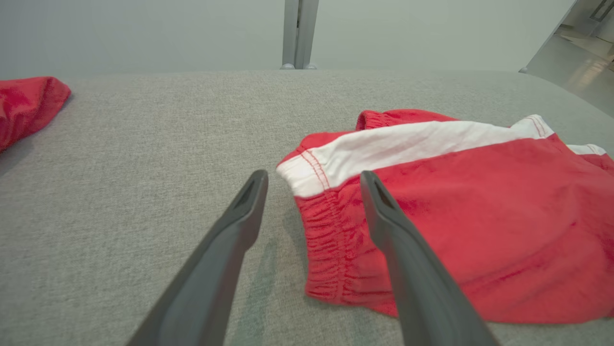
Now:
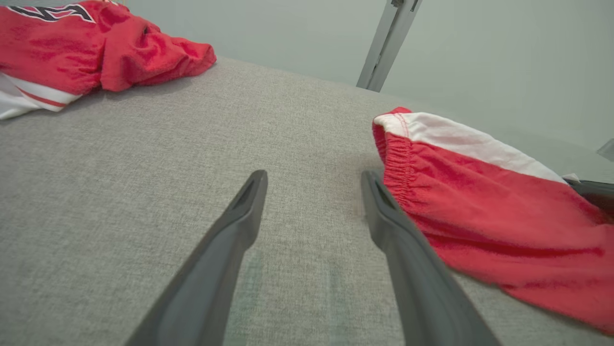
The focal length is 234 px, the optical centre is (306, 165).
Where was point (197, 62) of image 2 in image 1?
[30, 113]
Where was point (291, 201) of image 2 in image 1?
hidden
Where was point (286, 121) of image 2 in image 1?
[177, 167]
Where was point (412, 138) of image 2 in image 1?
[336, 183]
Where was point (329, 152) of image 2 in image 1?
hidden
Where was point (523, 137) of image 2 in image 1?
[463, 82]
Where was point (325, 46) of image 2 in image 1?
[231, 20]
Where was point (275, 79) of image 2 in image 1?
[160, 96]
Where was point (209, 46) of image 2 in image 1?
[48, 78]
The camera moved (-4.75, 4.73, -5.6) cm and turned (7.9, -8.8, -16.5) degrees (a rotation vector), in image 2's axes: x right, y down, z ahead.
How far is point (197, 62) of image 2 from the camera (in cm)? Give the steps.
Same point in image 1: (30, 113)
Lens distortion: too large to triangulate
Estimated depth ≈ 26.5 cm
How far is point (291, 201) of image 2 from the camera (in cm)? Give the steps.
Same point in image 1: hidden, so can't triangulate
Estimated depth ≈ 17.0 cm
